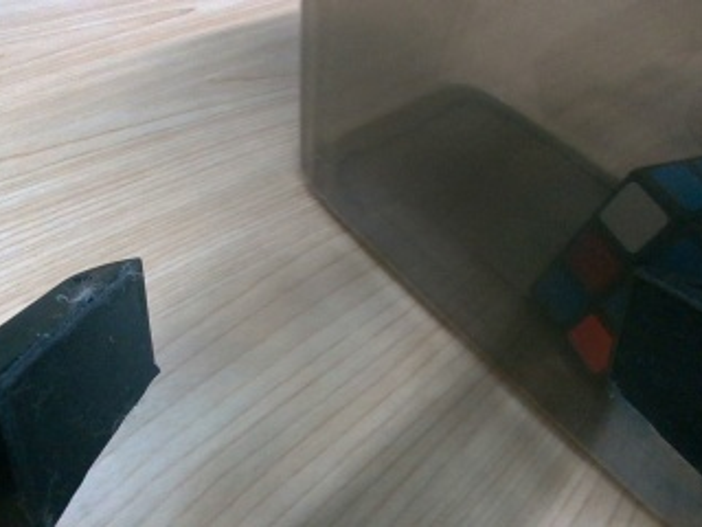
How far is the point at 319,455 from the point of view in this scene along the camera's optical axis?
12.9cm

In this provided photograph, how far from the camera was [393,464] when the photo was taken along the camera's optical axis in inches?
5.16

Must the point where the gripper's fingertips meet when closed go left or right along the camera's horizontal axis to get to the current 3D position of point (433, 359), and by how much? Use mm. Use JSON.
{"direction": "right", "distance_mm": 20}

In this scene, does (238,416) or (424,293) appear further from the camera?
(424,293)

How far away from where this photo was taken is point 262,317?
0.491ft

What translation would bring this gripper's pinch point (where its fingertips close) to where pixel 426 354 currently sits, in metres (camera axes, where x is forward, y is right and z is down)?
(0.039, 0.018, 0.021)

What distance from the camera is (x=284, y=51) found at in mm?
235

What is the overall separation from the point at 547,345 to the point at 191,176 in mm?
135

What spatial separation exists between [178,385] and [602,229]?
0.113 metres

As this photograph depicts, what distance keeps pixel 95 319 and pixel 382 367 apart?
0.092 meters

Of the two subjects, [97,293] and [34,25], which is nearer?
[97,293]

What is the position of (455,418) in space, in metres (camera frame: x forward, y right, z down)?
(0.142, 0.031, 0.046)

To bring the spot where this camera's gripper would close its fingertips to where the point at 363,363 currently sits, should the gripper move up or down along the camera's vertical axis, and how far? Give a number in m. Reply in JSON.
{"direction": "down", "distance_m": 0.023}

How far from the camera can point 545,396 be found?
0.469ft

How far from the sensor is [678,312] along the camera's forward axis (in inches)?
2.98

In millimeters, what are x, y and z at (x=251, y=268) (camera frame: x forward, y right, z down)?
(159, -34, 2)

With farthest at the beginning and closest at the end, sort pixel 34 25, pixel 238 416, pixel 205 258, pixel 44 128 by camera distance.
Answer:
pixel 34 25
pixel 44 128
pixel 205 258
pixel 238 416

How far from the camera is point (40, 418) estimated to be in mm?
62

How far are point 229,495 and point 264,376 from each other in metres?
0.033

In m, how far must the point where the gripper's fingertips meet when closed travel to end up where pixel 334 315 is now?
0.043

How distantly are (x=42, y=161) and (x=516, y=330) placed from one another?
6.79 inches

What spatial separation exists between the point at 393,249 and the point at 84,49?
0.557ft

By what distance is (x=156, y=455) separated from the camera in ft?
0.398

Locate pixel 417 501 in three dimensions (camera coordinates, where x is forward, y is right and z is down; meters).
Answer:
(0.127, 0.018, 0.063)

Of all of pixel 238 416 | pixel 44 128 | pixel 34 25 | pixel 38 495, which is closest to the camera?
pixel 38 495

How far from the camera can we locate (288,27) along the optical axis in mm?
249

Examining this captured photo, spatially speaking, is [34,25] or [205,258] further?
[34,25]
